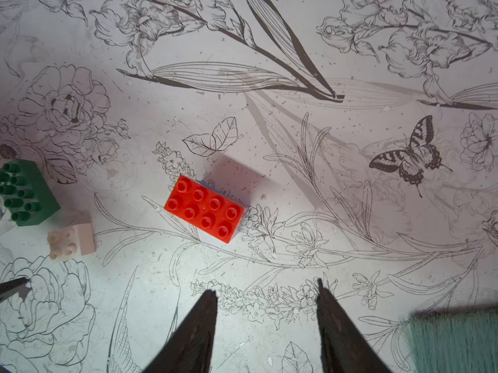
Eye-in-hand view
<question>Scanning the photo from top to bottom, do you reach the teal-bristled brush at 469,336 before the red brick at 205,208?</question>
<answer>no</answer>
<question>If the photo were flipped upside down, which of the teal-bristled brush at 469,336 or the red brick at 205,208 would end up nearer the top edge?</question>
<answer>the teal-bristled brush</answer>
<question>To guide a person at the camera from the red brick at 205,208 to the teal-bristled brush at 469,336, do I say go right or left?</question>
<answer>right</answer>
<question>To centre the teal-bristled brush at 469,336 in view, should the wrist camera pan left or right?</question>
<answer>right</answer>
